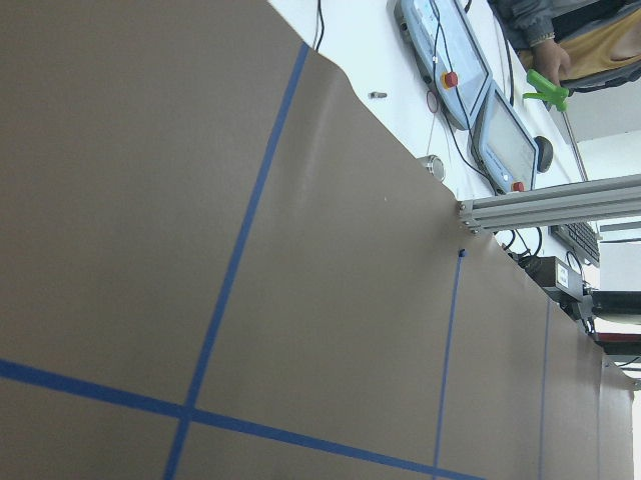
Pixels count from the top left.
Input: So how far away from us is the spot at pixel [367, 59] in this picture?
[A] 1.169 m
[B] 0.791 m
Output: [B] 0.791 m
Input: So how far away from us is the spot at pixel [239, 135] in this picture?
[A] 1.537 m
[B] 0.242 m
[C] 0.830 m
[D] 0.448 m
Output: [D] 0.448 m
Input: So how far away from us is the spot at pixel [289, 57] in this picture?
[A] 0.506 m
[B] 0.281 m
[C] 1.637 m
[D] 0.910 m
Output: [A] 0.506 m
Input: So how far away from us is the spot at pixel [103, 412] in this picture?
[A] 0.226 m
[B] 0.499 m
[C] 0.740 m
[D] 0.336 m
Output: [D] 0.336 m
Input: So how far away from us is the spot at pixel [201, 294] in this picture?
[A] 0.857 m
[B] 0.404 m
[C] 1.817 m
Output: [B] 0.404 m
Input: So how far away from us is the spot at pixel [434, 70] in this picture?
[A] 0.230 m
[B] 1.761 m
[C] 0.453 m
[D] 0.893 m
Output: [D] 0.893 m
